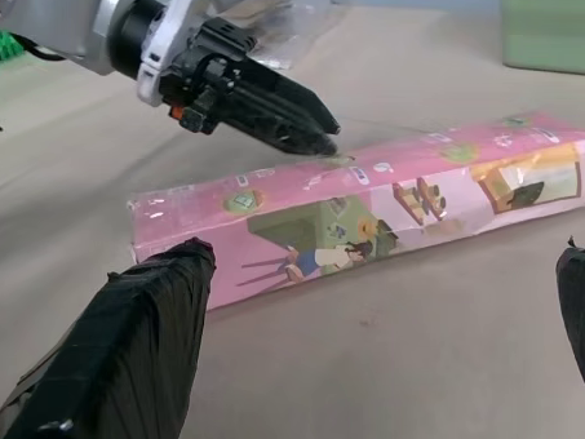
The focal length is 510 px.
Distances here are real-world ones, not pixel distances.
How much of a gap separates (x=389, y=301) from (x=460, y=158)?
0.296 ft

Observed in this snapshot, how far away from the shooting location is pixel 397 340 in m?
0.237

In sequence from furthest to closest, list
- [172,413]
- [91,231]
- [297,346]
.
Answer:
1. [91,231]
2. [297,346]
3. [172,413]

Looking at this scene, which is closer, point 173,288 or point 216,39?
point 173,288

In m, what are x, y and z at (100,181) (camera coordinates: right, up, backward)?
(-0.148, 0.030, -0.405)

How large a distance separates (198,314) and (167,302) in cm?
1.8

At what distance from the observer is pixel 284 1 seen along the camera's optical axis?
70.8 cm

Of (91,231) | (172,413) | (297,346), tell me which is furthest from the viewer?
(91,231)

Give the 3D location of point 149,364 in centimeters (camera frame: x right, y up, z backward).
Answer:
(-1.9, -2.0, -7.1)

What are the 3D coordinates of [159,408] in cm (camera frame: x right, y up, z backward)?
(-1.9, -2.7, -7.5)

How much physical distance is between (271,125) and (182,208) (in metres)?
0.067

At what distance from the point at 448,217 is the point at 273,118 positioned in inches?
4.42

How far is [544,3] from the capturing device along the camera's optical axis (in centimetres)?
43.4

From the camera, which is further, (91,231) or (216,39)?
(91,231)

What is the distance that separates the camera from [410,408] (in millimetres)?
207

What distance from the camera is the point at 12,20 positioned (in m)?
0.261

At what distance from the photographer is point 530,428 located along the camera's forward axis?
19.1 cm

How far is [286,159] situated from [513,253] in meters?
0.187

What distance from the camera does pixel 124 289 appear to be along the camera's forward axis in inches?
2.97

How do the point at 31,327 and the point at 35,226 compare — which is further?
the point at 35,226

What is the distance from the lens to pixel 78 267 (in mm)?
317

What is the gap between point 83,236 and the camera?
345mm

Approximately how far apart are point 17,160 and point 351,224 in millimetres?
330
